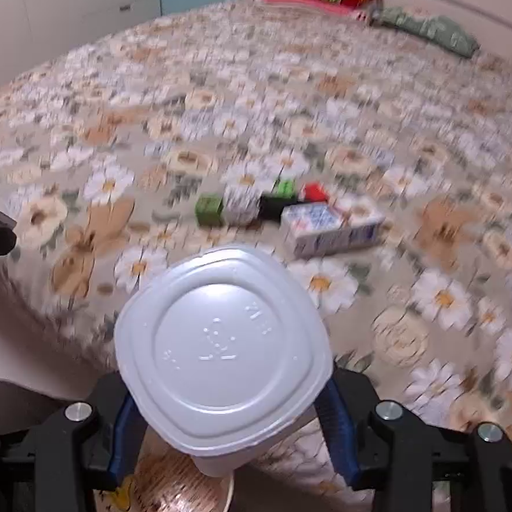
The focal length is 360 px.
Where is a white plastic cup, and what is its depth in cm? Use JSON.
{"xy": [222, 350], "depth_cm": 7.6}
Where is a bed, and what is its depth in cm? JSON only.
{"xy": [440, 121], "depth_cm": 70.1}
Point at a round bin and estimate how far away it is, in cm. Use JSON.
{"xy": [173, 510], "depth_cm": 63.5}
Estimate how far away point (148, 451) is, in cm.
63.6
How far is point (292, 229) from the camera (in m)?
0.40
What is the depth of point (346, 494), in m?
0.29
